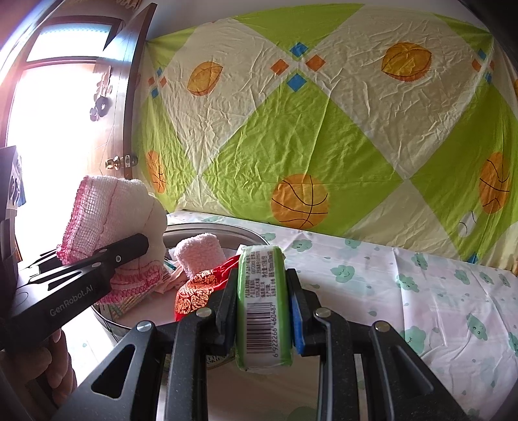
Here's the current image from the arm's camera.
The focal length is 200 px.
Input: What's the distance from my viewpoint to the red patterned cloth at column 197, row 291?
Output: Somewhere near 193 mm.
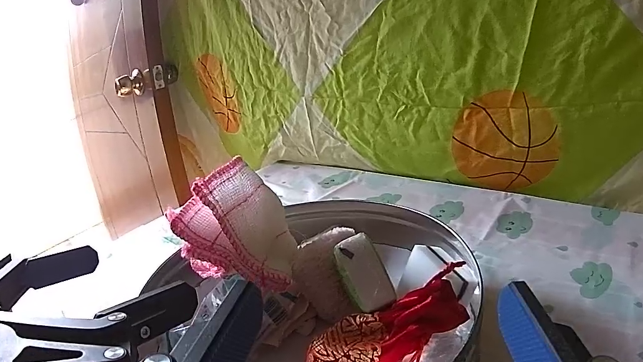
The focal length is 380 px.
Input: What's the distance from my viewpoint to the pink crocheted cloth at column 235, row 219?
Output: Somewhere near 268 mm.
